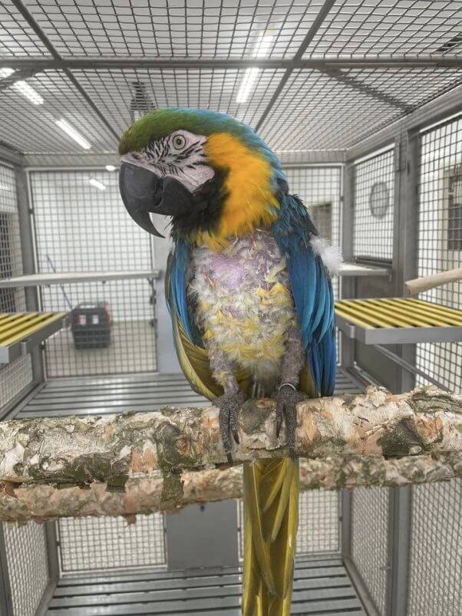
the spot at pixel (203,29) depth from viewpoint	204 cm
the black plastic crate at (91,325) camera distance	400 cm
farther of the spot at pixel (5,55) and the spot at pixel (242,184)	the spot at pixel (5,55)
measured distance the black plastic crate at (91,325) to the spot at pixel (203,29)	247 cm
